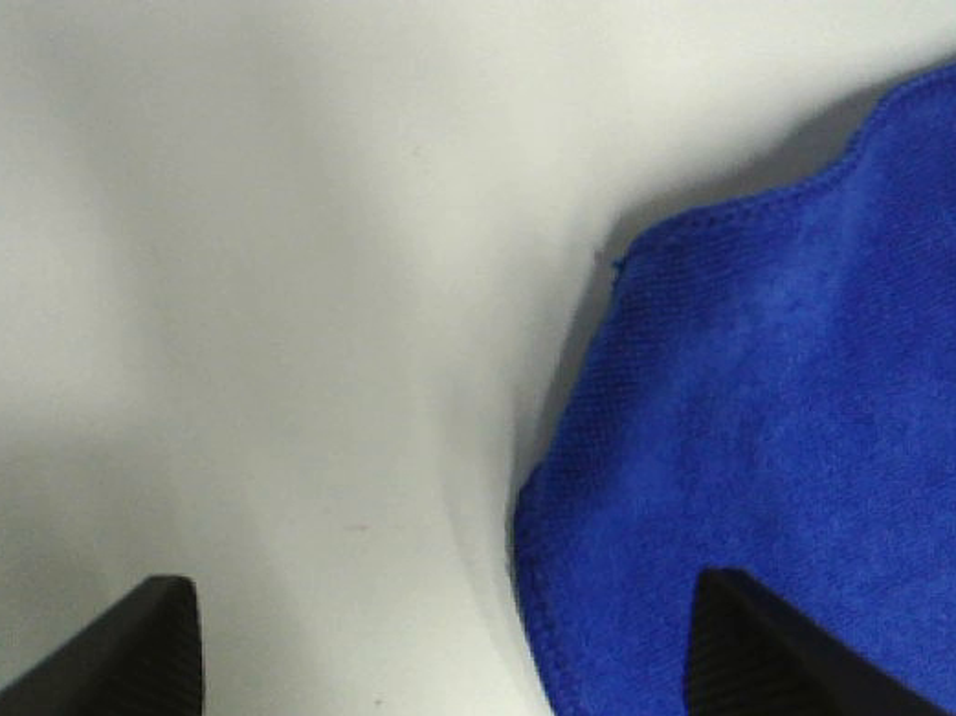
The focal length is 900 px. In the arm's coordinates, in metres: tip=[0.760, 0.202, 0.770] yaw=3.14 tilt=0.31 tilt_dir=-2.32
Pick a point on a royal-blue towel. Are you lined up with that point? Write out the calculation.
Royal-blue towel: pixel (799, 412)
Spot straight below the gripper: (386, 547)
Error right in the image ≈ 0.078 m
Error up in the image ≈ 0.024 m
Image right, in the arm's axes = (cos(yaw), sin(yaw)) = (cos(3.14), sin(3.14)) = (-1.000, 0.002)
Image up, in the arm's axes = (-sin(yaw), cos(yaw)) = (-0.002, -1.000)
Move = error right × image right + error up × image up = 0.078 × (-1.000, 0.002) + 0.024 × (-0.002, -1.000) = (-0.078, -0.024) m
Goal = tip + move = (0.760, 0.202) + (-0.078, -0.024) = (0.682, 0.178) m
Length of the move = √((-0.078)² + (-0.024)²) = 0.082 m
Lined up (within 0.02 m)? 0.082 ≥ 0.02, so no
